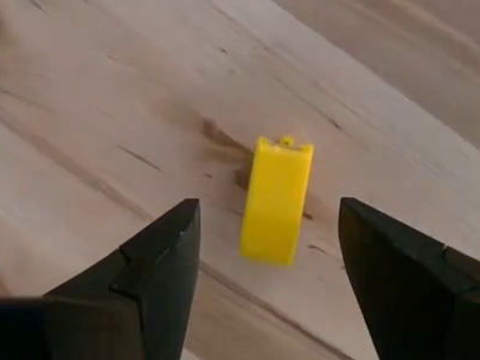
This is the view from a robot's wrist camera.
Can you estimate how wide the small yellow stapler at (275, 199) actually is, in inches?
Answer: 0.7 in.
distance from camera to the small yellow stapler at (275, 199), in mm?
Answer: 118 mm.
